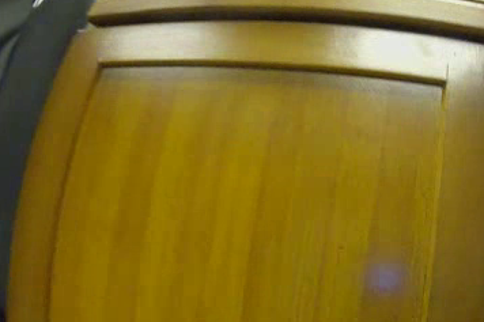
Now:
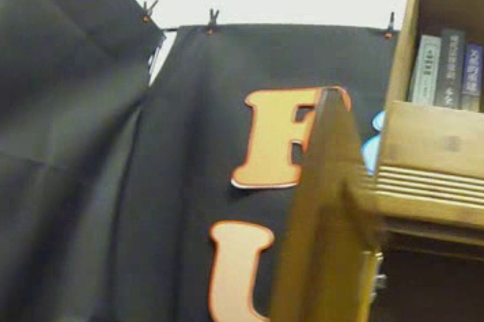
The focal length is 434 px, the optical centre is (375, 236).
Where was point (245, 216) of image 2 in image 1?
hidden
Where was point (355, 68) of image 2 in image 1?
out of view
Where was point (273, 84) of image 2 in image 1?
out of view
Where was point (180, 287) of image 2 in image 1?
hidden
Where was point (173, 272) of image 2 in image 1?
hidden
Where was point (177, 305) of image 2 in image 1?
hidden
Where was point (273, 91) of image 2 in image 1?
hidden
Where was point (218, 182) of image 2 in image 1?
hidden
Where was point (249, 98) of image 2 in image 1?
hidden
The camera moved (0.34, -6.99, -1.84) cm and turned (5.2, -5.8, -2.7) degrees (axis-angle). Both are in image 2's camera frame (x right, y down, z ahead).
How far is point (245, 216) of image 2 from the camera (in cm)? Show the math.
In image 1: hidden, so can't triangulate
Estimated depth ≈ 34.1 cm
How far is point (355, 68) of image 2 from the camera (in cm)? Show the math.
In image 1: out of view, so can't triangulate
Estimated depth ≈ 35.0 cm
